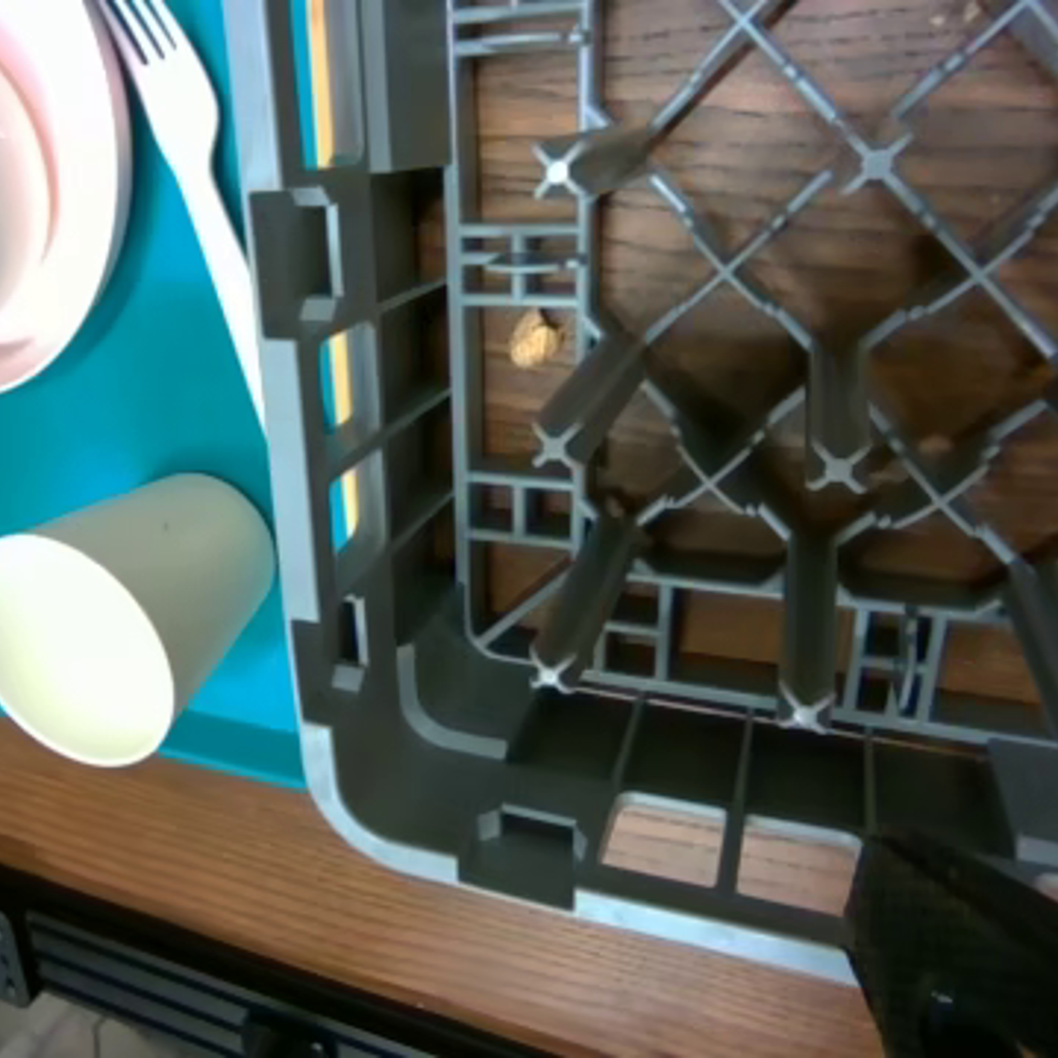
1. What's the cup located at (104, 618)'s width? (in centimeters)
6.9 centimeters.
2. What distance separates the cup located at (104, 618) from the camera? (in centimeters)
27.0 centimeters.
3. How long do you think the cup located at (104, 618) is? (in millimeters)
98 millimeters.
